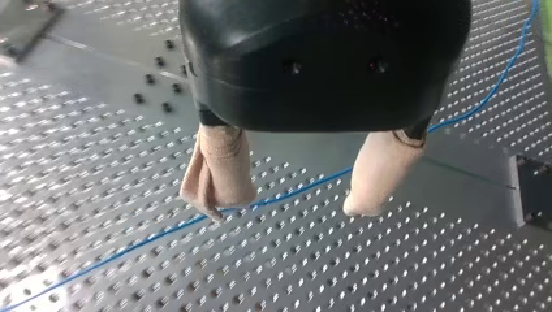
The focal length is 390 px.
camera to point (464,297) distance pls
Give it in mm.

395 millimeters

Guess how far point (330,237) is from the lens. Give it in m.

0.395 meters

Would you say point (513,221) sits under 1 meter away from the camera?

yes

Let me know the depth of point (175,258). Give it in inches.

13.9 inches

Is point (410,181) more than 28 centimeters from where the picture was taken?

yes

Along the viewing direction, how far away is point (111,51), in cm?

45.4 centimeters

